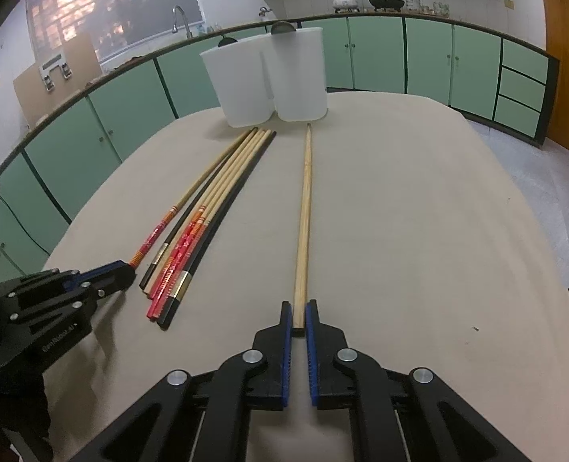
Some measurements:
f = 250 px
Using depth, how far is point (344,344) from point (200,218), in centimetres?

14.8 centimetres.

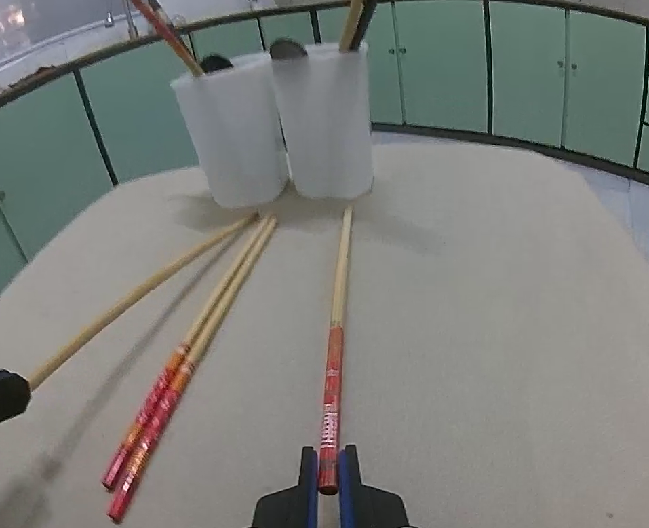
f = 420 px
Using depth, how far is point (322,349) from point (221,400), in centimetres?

5.5 centimetres.

